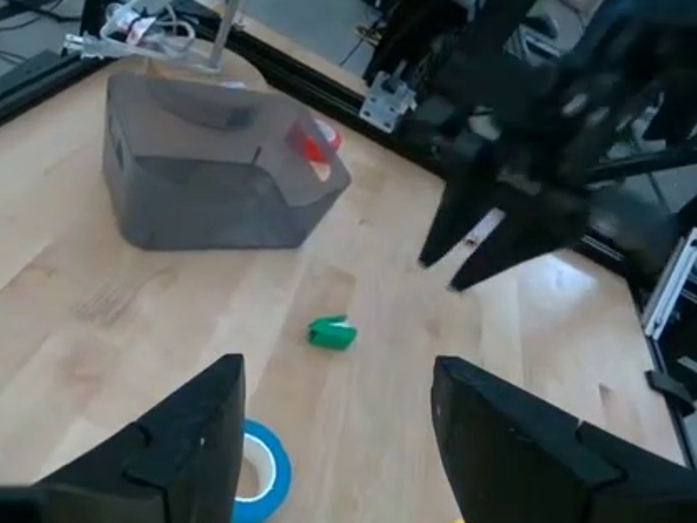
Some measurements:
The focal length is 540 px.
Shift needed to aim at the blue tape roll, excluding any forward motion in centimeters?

2.3 centimeters left, 15.9 centimeters down

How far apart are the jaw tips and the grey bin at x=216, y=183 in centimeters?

32.8 centimeters

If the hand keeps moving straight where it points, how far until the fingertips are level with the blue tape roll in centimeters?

18.2 centimeters

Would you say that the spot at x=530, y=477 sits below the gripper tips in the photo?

yes

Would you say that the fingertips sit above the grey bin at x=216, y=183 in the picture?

no

